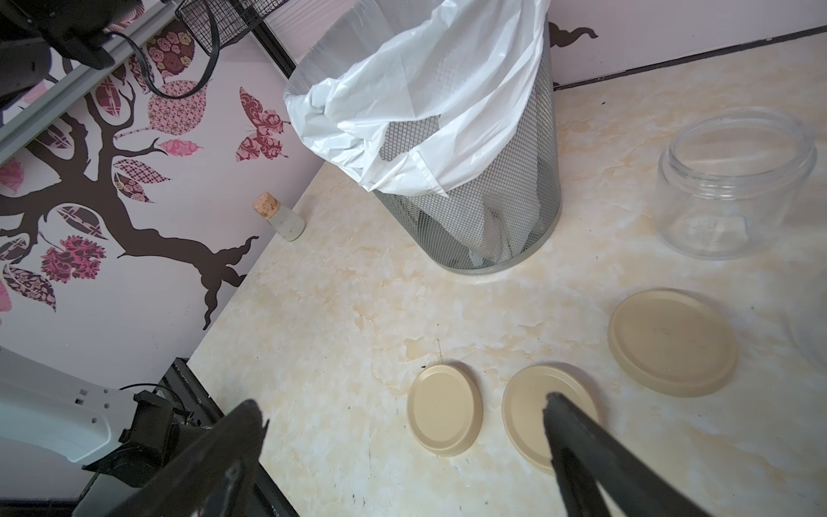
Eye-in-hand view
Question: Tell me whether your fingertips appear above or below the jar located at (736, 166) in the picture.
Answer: below

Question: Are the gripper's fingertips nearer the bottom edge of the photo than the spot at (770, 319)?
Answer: yes

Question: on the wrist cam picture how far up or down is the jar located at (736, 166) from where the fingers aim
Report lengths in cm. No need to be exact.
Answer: up: 4

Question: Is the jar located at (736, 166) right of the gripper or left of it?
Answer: right

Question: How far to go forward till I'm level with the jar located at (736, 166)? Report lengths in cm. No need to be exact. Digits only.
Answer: 19

